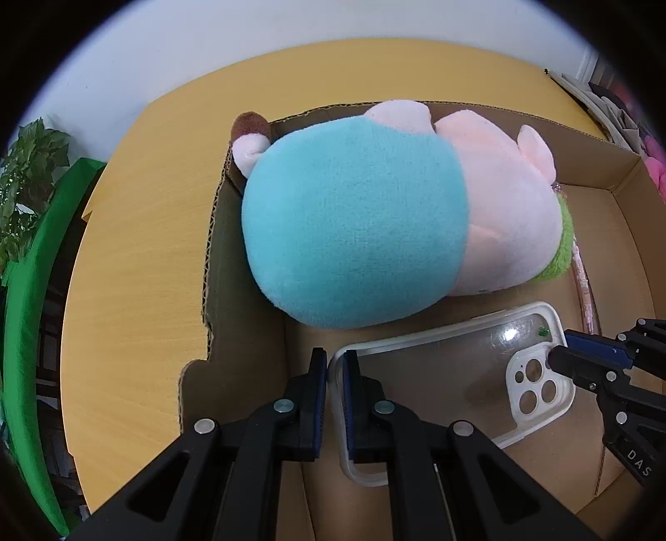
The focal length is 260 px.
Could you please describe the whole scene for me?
An open cardboard box sits on a yellow wooden table, holding a pink and blue plush toy, a clear phone case with a white edge and a thin pinkish item. Black gripper jaws reach in from the bottom of the view, with another black mechanical part at the right. A leafy plant and something bright green are at the left, in front of a pale wall.

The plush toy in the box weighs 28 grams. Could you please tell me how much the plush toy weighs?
28 grams

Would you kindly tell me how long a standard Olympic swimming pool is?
50 metres

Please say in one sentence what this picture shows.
A black robotic gripper is reaching into an open cardboard box that contains a plush toy and a clear phone case.

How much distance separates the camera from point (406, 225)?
8.2cm

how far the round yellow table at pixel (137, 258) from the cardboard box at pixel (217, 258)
19.4cm

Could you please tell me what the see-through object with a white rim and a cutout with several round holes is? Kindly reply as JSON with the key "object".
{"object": "phone case"}

